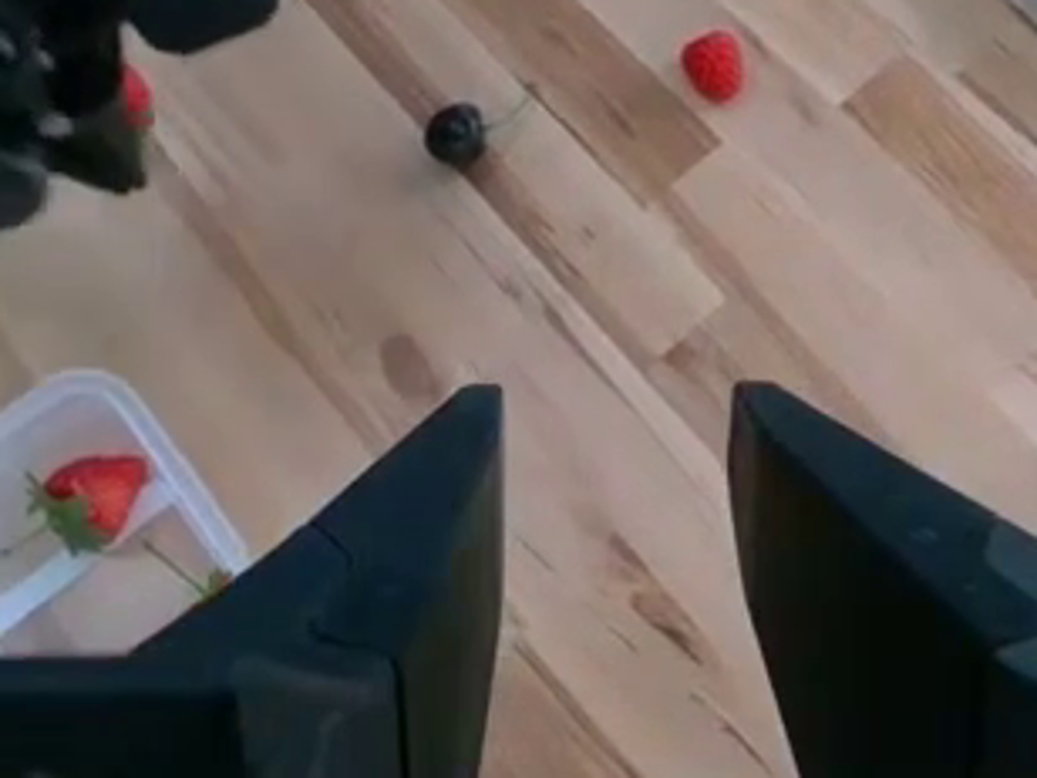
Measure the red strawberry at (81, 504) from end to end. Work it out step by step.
True span ≈ 3.9 cm
Endpoints: (32, 510), (135, 499)
Apparent span = sqrt((135 - 32)^2 + (510 - 499)^2) = 104 px
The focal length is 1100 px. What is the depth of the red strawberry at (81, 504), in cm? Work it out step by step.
Distance = focal length * true span / apparent span = 1100 * 3.9 / 104 = 41.2 cm
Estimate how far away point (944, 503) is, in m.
0.08
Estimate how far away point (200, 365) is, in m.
0.43
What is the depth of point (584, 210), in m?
0.44
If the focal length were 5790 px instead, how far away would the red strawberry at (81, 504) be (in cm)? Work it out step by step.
Distance = focal length * true span / apparent span = 5790 * 3.9 / 104 = 217.1 cm
